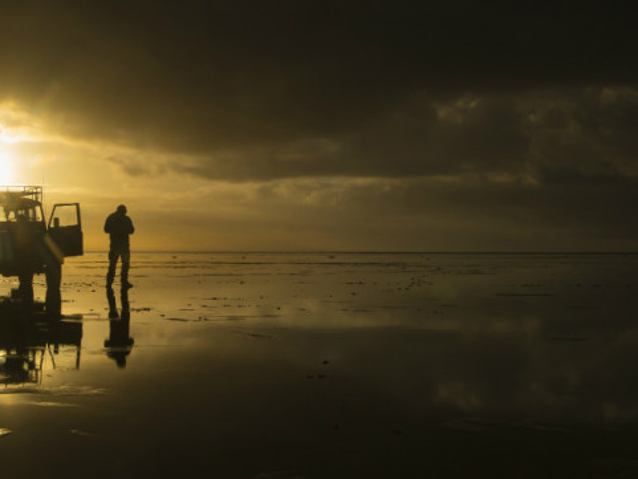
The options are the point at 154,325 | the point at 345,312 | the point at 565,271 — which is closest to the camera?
the point at 154,325

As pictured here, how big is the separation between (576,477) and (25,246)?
1680cm

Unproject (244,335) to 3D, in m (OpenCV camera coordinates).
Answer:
(-1.17, 1.51, 11.91)

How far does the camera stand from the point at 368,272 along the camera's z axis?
4110 cm

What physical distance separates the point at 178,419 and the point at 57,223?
51.6 feet

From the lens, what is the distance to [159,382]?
7.72 meters

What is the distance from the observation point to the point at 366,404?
272 inches

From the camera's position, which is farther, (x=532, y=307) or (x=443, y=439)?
(x=532, y=307)

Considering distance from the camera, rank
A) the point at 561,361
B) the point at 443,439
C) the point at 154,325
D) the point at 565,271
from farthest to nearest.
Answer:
the point at 565,271
the point at 154,325
the point at 561,361
the point at 443,439

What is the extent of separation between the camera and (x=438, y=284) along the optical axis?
90.7 feet

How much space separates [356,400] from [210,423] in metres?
1.62

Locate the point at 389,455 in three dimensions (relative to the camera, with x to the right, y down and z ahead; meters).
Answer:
(0.47, 1.46, 5.23)

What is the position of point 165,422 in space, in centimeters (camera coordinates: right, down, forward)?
(-123, 147, 598)

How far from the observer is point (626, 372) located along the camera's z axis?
9.05 meters

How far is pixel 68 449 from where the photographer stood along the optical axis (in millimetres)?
5087

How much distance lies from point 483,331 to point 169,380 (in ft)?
21.3

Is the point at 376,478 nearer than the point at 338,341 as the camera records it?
Yes

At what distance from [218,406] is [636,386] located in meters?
4.34

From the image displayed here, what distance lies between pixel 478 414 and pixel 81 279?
87.1 ft

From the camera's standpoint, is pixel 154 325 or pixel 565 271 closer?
pixel 154 325

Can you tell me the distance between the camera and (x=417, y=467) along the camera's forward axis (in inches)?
196

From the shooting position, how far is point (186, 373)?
8306 millimetres

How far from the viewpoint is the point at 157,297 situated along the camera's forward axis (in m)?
19.9
